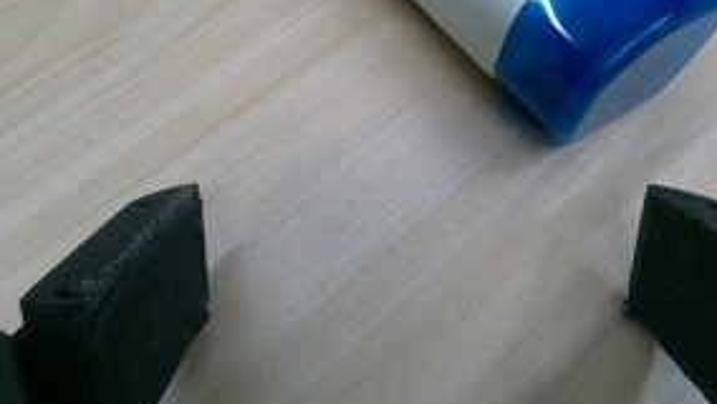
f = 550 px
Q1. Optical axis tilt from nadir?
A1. 25 deg

